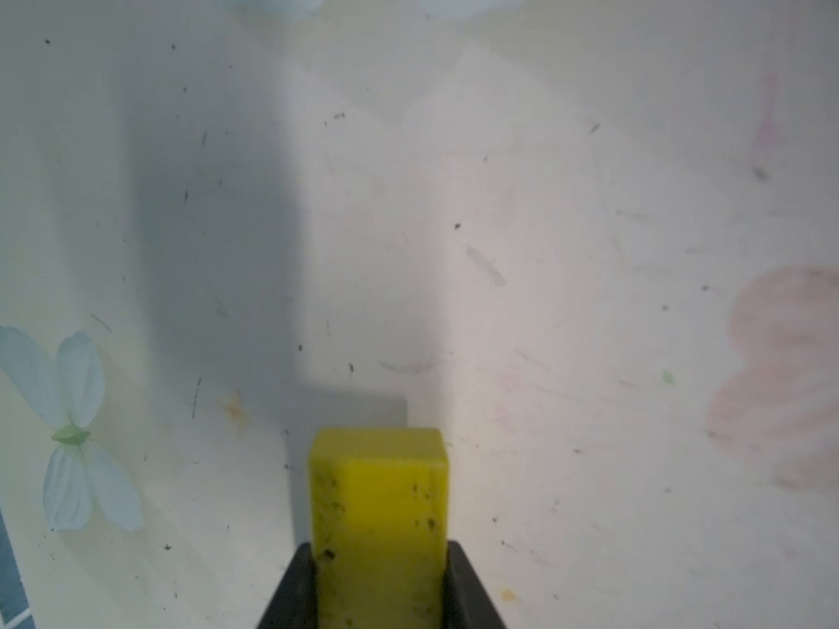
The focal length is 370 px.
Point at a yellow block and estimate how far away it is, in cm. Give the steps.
Position in the image: (379, 471)
Edge pixels: (312, 546), (445, 546)
Size in pixels = 445 - 312 = 133 px
Actual size ~ 2.7 cm
Distance = focal length * actual size / size in pixels = 370 * 2.7 / 133 = 7.5 cm
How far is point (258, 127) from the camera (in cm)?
10.4
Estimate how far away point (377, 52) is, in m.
0.09
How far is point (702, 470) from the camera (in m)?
0.08
